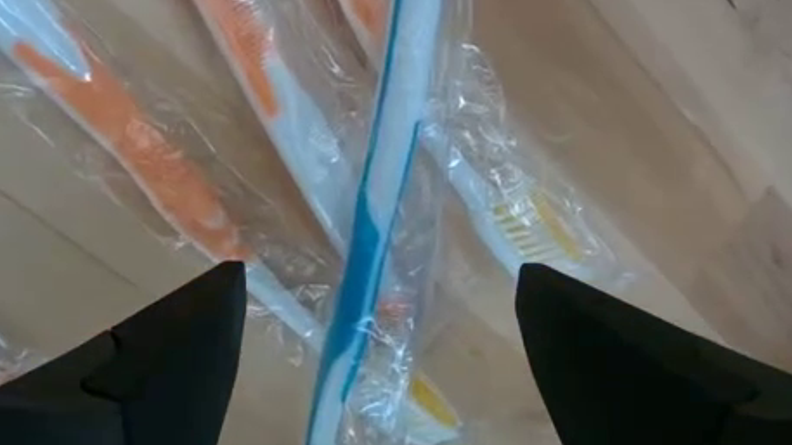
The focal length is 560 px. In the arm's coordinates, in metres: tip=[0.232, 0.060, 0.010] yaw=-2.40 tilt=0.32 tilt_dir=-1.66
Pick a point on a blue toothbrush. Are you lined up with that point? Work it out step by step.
Blue toothbrush: pixel (380, 151)
Going straight down, the gripper lands at: (375, 277)
Error right in the image ~ 0.000 m
Error up in the image ~ 0.025 m
Image right, in the arm's axes = (cos(yaw), sin(yaw)) = (cos(-2.40), sin(-2.40)) = (-0.737, -0.675)
Image up, in the arm's axes = (-sin(yaw), cos(yaw)) = (0.675, -0.737)
Move = error right * image right + error up * image up = 0.000 * (-0.737, -0.675) + 0.025 * (0.675, -0.737) = (0.017, -0.018) m
Goal = tip + move = (0.232, 0.060) + (0.017, -0.018) = (0.249, 0.042) m
Length of the move = sqrt(0.017**2 + (-0.018)**2) = 0.025 m
Lined up (within 0.02 m)? 0.025 >= 0.02, so no
